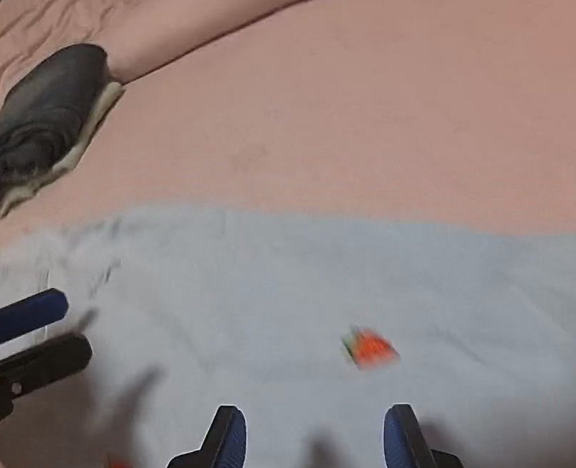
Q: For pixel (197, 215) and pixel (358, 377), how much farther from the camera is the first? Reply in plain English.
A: How much farther pixel (197, 215) is than pixel (358, 377) from the camera: 12.5 cm.
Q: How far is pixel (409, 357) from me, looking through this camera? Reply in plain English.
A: The camera is separated from pixel (409, 357) by 15.6 cm.
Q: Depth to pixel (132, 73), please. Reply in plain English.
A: Looking through the camera, pixel (132, 73) is about 61.2 cm away.
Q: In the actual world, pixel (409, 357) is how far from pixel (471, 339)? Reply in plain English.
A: The vector from pixel (409, 357) to pixel (471, 339) has a length of 2.4 cm.
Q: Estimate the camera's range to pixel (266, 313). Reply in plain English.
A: The distance between the lens and pixel (266, 313) is 20.4 cm.
